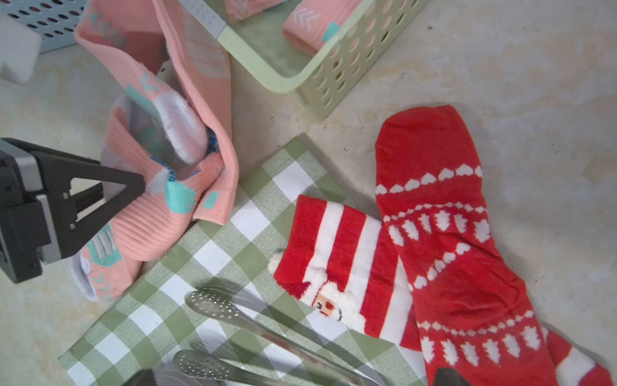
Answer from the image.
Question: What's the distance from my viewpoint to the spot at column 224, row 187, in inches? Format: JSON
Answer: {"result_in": 8.2}

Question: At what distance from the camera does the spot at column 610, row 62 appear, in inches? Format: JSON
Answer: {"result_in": 8.0}

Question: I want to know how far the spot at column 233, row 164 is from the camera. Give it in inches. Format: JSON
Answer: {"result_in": 8.3}

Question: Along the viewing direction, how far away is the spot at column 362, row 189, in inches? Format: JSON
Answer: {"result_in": 9.2}

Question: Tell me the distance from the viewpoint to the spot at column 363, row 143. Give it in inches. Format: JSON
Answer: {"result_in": 9.3}

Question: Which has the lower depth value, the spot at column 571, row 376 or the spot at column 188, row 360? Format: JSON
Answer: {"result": "spot at column 571, row 376"}

